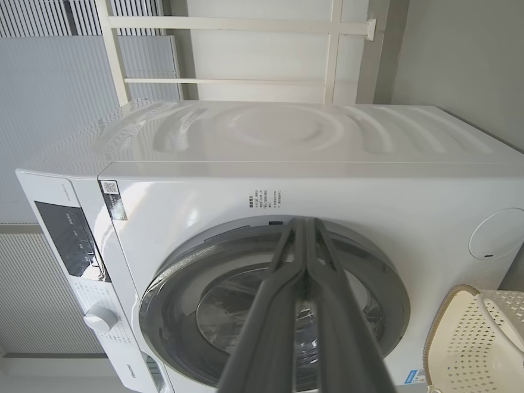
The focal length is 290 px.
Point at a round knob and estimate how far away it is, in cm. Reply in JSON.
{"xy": [99, 319], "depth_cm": 50.3}
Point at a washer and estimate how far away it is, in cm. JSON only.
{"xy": [168, 192], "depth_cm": 38.2}
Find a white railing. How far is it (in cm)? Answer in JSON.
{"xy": [333, 27], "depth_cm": 100.1}
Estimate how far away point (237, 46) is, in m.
1.070
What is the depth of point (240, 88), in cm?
116.2
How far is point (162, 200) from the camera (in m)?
0.387
